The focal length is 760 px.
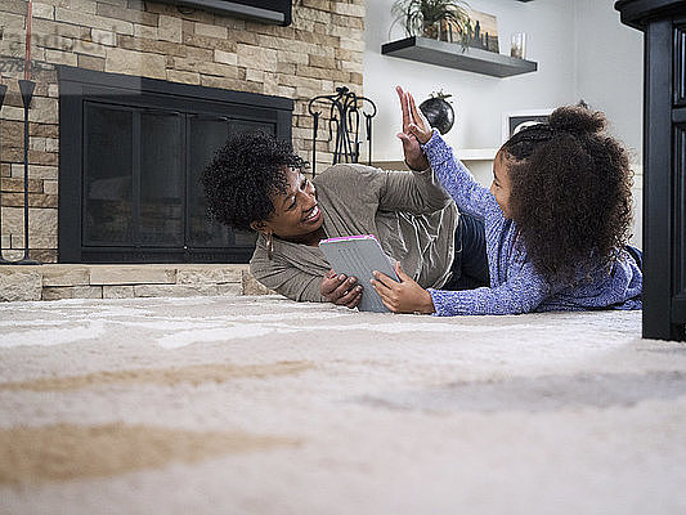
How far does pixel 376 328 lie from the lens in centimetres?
148

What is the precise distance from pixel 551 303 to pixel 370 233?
0.57m

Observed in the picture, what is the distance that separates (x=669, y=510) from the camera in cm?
50

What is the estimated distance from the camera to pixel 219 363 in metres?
1.01

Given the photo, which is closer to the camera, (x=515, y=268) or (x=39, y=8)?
(x=515, y=268)

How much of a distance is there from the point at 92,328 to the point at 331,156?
2550mm

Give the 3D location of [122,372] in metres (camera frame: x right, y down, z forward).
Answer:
(-0.27, 0.14, 0.94)

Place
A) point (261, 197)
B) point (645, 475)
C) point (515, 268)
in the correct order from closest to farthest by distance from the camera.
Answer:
point (645, 475) < point (515, 268) < point (261, 197)

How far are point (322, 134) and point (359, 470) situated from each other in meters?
3.39

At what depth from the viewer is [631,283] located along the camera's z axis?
203 centimetres

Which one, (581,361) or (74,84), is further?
(74,84)

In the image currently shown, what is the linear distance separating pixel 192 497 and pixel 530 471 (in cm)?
25

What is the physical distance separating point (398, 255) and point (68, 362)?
132 cm

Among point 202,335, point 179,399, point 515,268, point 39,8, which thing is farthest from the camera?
point 39,8

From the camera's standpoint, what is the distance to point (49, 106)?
306 centimetres

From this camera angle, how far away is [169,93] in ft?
10.8

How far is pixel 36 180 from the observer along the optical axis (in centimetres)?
303

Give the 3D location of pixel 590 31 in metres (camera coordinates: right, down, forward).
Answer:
(1.60, -1.46, 4.94)

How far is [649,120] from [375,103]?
2.96 m

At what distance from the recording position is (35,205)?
119 inches

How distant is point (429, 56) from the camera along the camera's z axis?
13.9 ft

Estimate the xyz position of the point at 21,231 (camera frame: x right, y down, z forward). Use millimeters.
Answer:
(-1279, -105, 3003)
